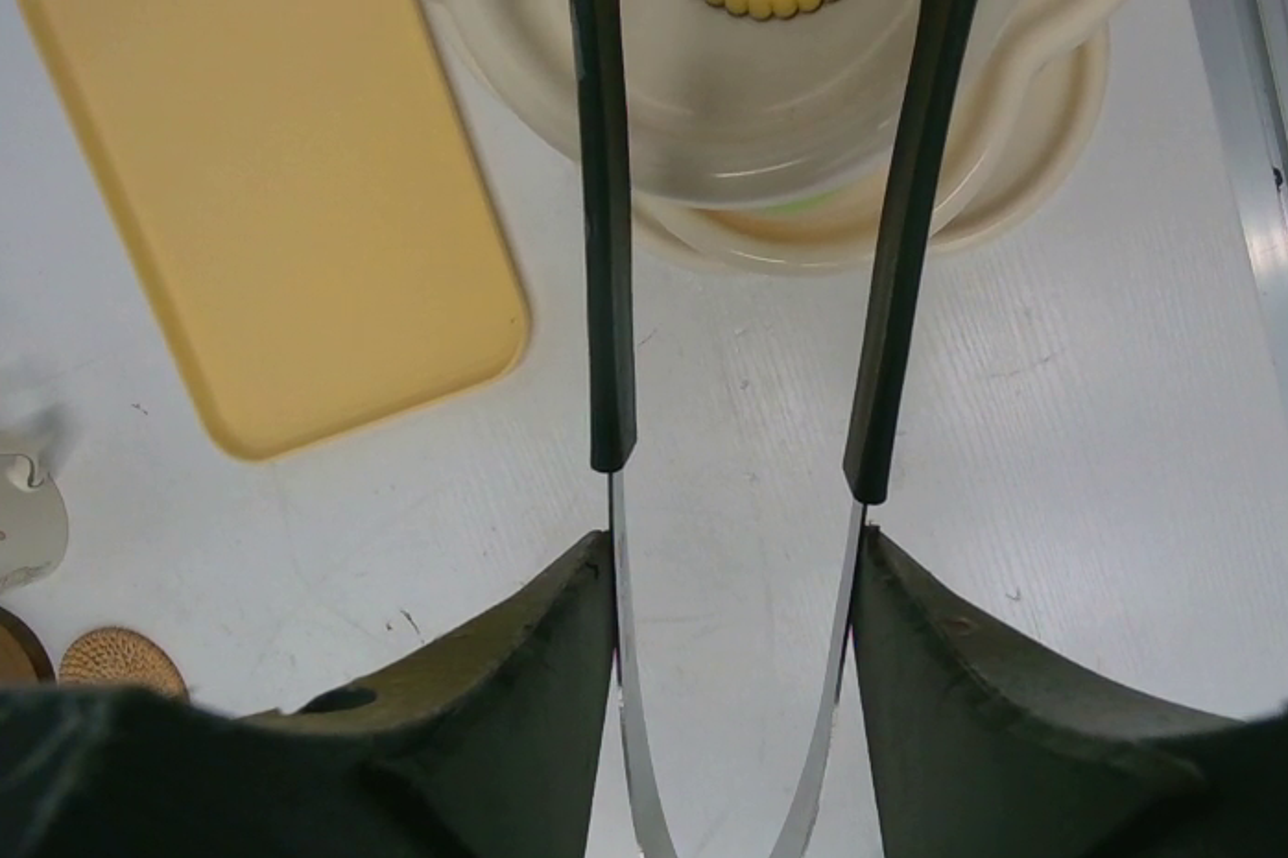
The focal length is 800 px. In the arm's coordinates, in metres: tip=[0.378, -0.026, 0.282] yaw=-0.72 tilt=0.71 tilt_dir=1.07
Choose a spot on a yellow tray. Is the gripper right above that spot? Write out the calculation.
Yellow tray: at (264, 113)
Where the gripper would land: (839, 386)
Error right in the image: about -0.315 m
Error up in the image: about 0.147 m
Image right, in the arm's axes = (cos(yaw), sin(yaw)) = (cos(-0.72), sin(-0.72)) = (0.752, -0.659)
Image up, in the arm's axes = (-sin(yaw), cos(yaw)) = (0.659, 0.752)
Move = error right * image right + error up * image up = -0.315 * (0.752, -0.659) + 0.147 * (0.659, 0.752) = (-0.140, 0.318) m
Goal = tip + move = (0.378, -0.026) + (-0.140, 0.318) = (0.238, 0.292) m
Distance to move = sqrt((-0.140)^2 + 0.318^2) = 0.347 m
Lined up (within 0.02 m)? 0.347 >= 0.02, so no
